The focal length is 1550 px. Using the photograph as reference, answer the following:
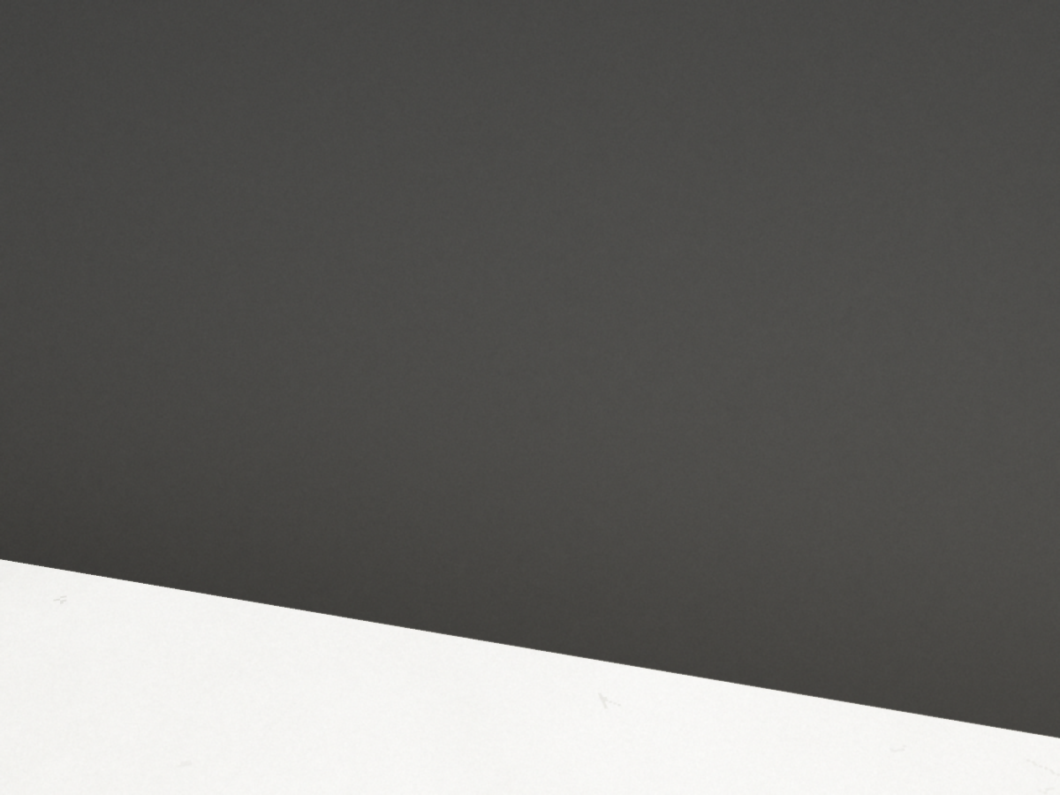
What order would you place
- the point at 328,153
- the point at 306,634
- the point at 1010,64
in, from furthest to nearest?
the point at 306,634, the point at 328,153, the point at 1010,64

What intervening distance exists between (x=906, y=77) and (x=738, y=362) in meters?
0.040

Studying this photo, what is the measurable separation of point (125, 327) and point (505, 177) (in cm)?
6.0

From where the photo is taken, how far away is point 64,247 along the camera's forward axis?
20.5 centimetres

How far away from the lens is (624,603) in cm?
21.0

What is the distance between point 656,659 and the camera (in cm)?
21.3

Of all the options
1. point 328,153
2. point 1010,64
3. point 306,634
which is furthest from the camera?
point 306,634

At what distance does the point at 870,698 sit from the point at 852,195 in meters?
0.072

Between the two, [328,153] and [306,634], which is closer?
[328,153]

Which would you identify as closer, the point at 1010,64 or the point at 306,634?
the point at 1010,64

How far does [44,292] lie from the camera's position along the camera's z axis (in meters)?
0.209

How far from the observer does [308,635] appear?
22.2 centimetres

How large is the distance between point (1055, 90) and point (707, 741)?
9.3 centimetres

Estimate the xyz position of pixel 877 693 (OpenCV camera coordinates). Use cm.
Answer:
(4.6, 4.0, 20.6)

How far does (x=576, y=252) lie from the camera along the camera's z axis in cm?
18.5

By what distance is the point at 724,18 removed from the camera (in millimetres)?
166

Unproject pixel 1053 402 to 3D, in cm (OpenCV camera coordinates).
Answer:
(6.0, 0.1, 17.8)

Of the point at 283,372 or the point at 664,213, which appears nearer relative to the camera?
the point at 664,213

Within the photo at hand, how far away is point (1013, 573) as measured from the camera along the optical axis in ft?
0.627

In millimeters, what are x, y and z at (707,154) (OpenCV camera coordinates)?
(20, -27, 174)

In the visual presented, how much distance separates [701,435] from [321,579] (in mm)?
63

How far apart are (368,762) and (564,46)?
9.4 centimetres

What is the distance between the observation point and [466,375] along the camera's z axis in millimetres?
198
